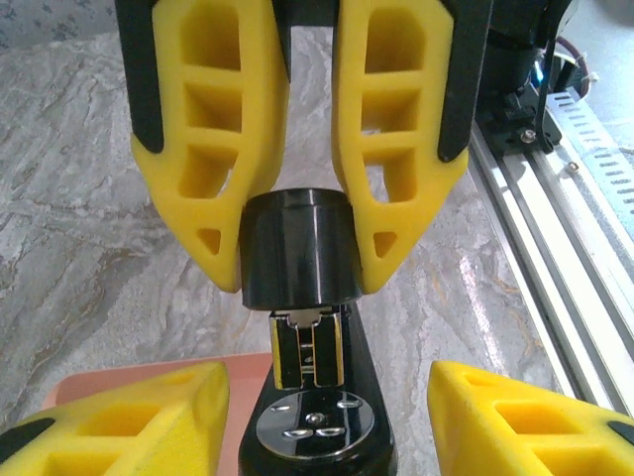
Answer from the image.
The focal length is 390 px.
If someone looked at this image through the back of the sheet, on which side of the yellow-edged magazine at (309, 352) would they see the aluminium rail at (555, 228), left or right? left
If a grasp were aimed at the exact centre of this view, on which side of the gripper would the aluminium rail at (555, 228) be, right or left? right
